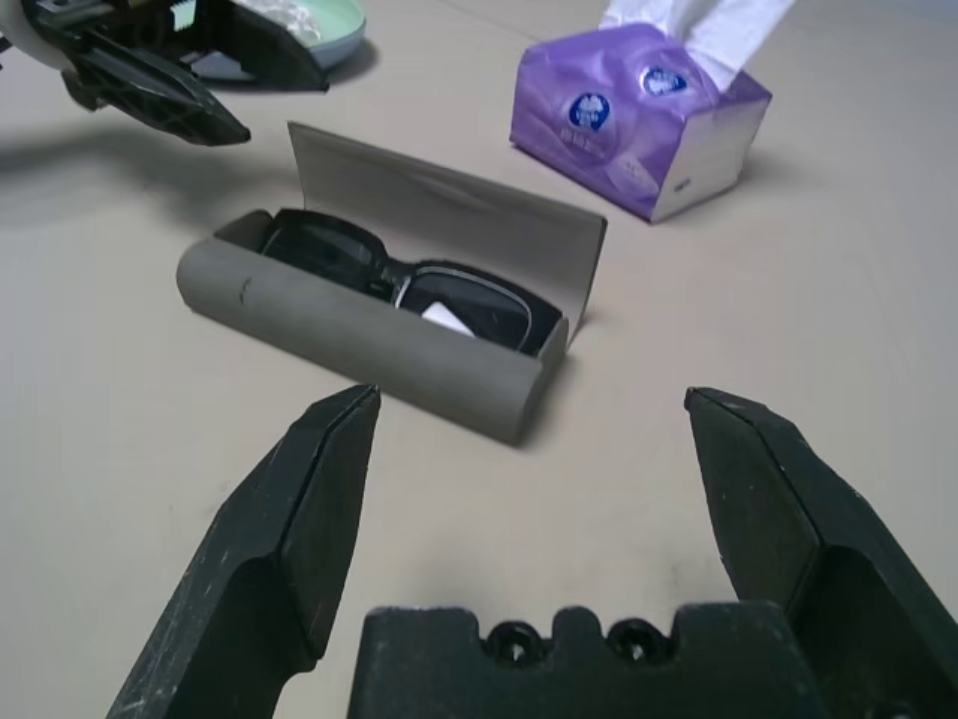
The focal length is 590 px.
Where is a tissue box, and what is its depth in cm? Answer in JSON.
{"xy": [617, 108], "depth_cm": 32.2}
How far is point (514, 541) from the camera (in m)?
0.184
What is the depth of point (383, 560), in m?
0.175
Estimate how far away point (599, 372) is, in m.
0.244
